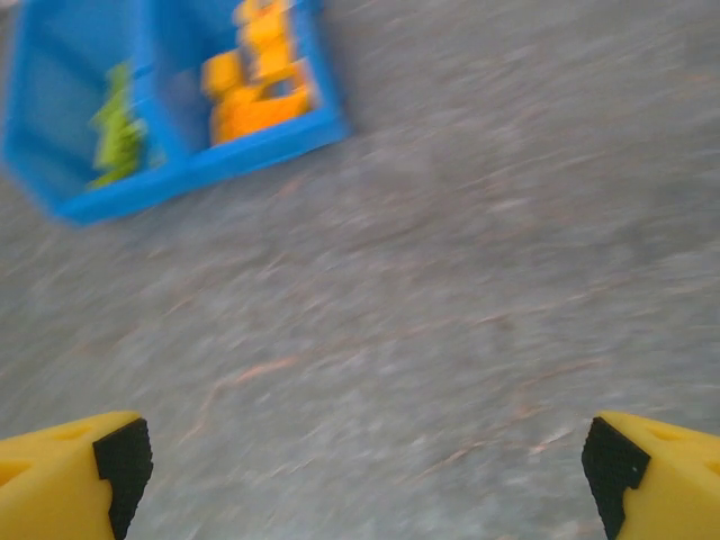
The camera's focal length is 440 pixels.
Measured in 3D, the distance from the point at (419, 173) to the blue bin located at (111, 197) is 12 in.
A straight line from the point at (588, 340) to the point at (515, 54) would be 11 in long.
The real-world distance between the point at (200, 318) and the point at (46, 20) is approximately 15 in.
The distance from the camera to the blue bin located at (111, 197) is 17 in.
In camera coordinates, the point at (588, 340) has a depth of 13 in.
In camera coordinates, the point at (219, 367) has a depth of 15 in.
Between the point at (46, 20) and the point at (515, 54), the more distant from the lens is the point at (46, 20).
